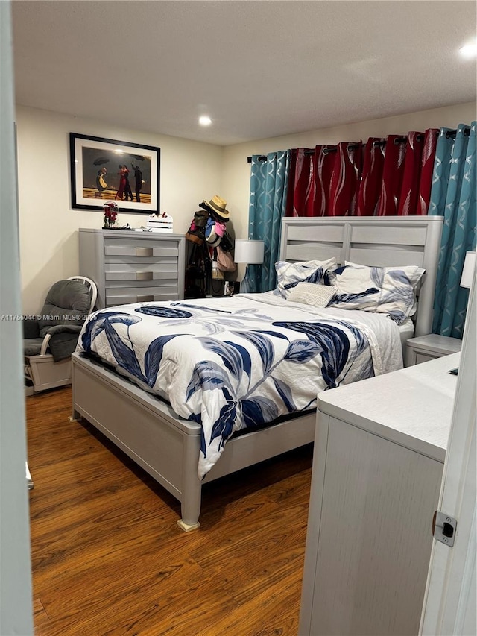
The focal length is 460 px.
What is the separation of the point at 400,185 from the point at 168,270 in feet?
7.55

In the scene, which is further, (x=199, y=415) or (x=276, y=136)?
(x=276, y=136)

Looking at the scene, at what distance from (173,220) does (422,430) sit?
14.7 feet

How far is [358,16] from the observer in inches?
86.6

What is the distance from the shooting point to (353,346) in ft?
9.23

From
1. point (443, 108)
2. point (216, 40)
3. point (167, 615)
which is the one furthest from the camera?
point (443, 108)

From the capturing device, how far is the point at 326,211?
439 centimetres

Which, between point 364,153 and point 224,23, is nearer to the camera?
point 224,23

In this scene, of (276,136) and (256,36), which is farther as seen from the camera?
(276,136)

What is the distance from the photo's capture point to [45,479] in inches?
100

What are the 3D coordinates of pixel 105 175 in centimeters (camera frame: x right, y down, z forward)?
(-134, -143, 461)

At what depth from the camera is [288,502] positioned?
2406 millimetres

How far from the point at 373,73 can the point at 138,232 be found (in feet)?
7.92

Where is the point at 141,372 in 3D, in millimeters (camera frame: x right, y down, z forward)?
(-522, 295, 2479)

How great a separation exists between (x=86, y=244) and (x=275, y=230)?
1.91 metres

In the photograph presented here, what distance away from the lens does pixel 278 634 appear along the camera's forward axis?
1609mm

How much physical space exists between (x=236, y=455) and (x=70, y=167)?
336cm

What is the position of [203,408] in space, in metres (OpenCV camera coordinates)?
(-0.16, 0.41, 2.09)

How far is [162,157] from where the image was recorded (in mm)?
5008

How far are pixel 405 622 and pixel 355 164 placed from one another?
373 centimetres

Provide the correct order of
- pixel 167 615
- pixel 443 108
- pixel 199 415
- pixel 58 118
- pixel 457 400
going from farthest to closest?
pixel 58 118 → pixel 443 108 → pixel 199 415 → pixel 167 615 → pixel 457 400

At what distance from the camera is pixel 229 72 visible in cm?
298

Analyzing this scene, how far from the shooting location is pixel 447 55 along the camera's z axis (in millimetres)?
2600
